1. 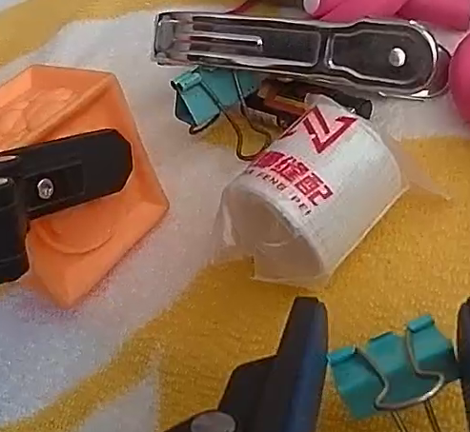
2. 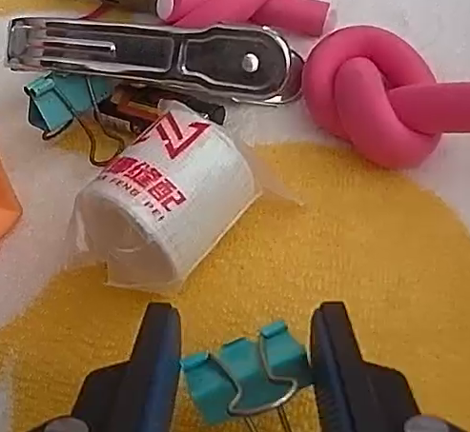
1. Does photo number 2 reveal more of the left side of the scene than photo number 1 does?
no
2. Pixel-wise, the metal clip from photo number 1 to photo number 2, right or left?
left
